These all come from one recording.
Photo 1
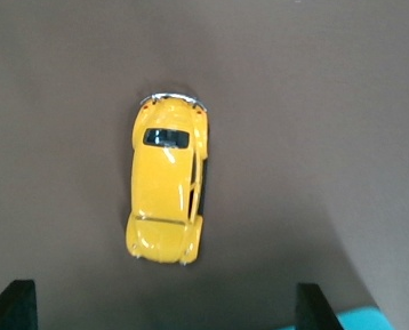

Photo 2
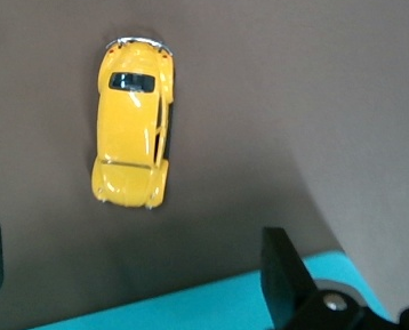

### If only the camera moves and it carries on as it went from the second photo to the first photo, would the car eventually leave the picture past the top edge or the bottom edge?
The bottom edge.

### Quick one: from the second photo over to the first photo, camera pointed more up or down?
Up.

